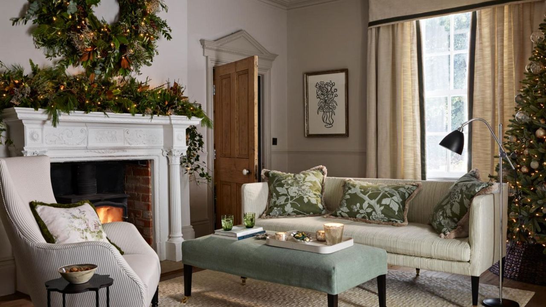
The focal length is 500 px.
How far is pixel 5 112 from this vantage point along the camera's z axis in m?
3.48

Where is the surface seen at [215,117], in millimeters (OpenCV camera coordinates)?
(-648, -399, 5645)

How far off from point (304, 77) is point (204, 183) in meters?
1.99

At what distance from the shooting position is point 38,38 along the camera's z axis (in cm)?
377

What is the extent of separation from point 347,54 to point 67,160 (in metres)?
3.63

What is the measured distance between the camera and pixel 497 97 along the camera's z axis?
16.4 feet

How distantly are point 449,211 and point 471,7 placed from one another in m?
2.60

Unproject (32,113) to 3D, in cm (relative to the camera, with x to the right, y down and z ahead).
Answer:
(-165, -27, 346)

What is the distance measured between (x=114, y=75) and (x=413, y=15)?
10.7 ft

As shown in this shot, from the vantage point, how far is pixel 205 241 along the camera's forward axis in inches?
133

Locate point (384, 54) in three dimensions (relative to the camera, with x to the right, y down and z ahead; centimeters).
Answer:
(128, -113, 574)

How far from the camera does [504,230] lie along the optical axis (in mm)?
3682

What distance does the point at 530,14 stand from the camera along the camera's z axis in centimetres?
481

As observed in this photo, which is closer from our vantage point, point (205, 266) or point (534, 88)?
point (205, 266)

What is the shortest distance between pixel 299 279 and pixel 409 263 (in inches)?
38.9

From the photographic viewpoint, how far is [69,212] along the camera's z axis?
2.84 m

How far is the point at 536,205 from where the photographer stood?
382 centimetres

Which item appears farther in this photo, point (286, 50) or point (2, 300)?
point (286, 50)

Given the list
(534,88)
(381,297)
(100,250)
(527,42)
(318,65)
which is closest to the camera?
(100,250)

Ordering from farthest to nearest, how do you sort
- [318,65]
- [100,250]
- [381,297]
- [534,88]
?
[318,65]
[534,88]
[381,297]
[100,250]

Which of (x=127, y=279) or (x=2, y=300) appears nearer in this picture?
(x=127, y=279)

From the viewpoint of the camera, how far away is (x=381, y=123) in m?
5.76

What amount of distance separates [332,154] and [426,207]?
8.02ft
